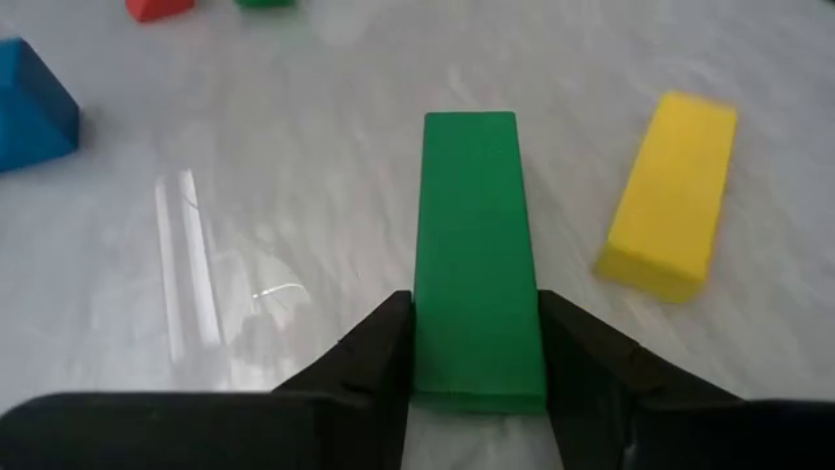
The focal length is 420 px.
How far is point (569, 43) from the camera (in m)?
0.19
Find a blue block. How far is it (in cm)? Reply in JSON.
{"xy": [39, 109], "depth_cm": 14.3}
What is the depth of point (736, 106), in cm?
16.7
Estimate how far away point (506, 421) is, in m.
0.10
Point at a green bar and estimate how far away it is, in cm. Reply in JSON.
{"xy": [479, 364], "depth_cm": 8.7}
